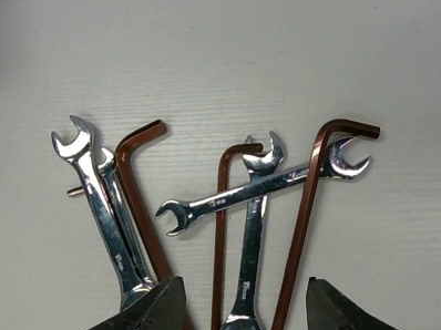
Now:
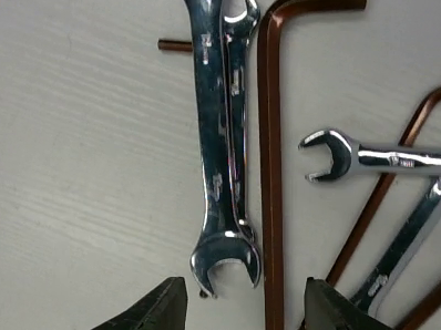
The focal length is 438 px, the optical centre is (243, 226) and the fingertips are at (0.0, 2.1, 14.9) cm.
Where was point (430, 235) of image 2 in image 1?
[265, 242]
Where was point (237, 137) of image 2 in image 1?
[126, 227]
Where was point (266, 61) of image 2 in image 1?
[122, 179]
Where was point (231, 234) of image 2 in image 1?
[138, 288]
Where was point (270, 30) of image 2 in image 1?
[119, 161]
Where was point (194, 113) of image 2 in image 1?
[95, 225]
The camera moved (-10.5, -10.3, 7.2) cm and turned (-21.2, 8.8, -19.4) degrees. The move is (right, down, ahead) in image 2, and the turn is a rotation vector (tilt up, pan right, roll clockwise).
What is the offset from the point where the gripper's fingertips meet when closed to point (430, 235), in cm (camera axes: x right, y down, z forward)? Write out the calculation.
Same point in image 1: (265, 242)
Lens distortion: small
Corrected for the turn = (265, 242) rotated by (21.2, -8.8, 19.4) degrees = (219, 72)
Disparity in x = 219 - 430 = -211 px
Pixels from centre = 219 - 243 = -24 px
Depth = (focal length * move right - pixels from centre * move ahead) / disparity = (438 * (-10.5) - (-24) * 7.2) / (-211) = (-4599 - (-172.8)) / (-211) = -4426.2 / (-211) = 21.0 cm
Right of the camera = (x - centre x) * depth / focal length = (430 - 243) * 21.0 / 438 = 9.0 cm
Down from the camera = (y - centre y) * depth / focal length = (235 - 226) * 21.0 / 438 = 0.4 cm
Offset = (right, down, depth) - fingertips = (9.0, 0.4, 21.0) - (0.0, 2.1, 14.9) = (9.0, -1.7, 6.1) cm
Is that point where the fingertips would close? no
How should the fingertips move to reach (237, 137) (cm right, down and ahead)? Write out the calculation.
Same point in image 1: (126, 227)
Lens distortion: small
Corrected for the turn = (126, 227) rotated by (21.2, -8.8, 19.4) degrees = (74, -4)
Disparity in x = 74 - 237 = -163 px
Pixels from centre = 74 - 243 = -169 px
Depth = (focal length * move right - pixels from centre * move ahead) / disparity = (438 * (-10.5) - (-169) * 7.2) / (-163) = (-4599 - (-1216.8)) / (-163) = -3382.2 / (-163) = 20.7 cm
Right of the camera = (x - centre x) * depth / focal length = (237 - 243) * 20.7 / 438 = -0.3 cm
Down from the camera = (y - centre y) * depth / focal length = (137 - 226) * 20.7 / 438 = -4.2 cm
Offset = (right, down, depth) - fingertips = (-0.3, -4.2, 20.7) - (0.0, 2.1, 14.9) = (-0.3, -6.3, 5.8) cm
Is that point where the fingertips would close? no
